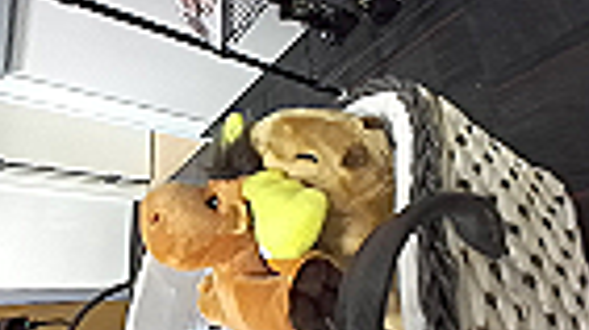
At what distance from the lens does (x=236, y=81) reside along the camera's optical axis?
2000mm

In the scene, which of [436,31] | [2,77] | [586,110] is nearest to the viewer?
[586,110]

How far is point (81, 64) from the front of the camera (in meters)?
1.70

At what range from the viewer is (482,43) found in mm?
1068

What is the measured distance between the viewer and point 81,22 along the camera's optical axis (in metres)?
1.49

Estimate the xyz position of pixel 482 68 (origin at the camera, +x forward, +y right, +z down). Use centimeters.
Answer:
(105.6, 53.9, -27.6)

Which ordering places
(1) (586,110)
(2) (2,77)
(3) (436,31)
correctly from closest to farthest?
(1) (586,110) < (3) (436,31) < (2) (2,77)

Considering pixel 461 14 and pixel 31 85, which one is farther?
pixel 31 85

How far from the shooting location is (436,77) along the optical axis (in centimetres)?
117.1

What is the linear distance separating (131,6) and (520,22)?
4.364 ft

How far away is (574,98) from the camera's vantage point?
0.87 meters

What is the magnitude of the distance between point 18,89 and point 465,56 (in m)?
1.99

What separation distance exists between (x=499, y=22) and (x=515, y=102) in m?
0.25

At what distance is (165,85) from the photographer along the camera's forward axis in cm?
192.5

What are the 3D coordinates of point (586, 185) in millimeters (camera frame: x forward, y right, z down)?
(821, 652, 47)

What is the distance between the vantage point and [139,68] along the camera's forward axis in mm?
1784

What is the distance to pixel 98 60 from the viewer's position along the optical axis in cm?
168.7

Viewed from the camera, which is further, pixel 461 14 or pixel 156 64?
pixel 156 64

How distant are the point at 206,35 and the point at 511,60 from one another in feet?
2.80

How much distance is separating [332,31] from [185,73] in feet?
3.16

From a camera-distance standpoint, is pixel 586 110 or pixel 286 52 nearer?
pixel 586 110

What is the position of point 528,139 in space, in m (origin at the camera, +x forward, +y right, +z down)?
(0.930, 0.591, -0.064)

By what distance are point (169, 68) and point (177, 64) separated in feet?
0.17
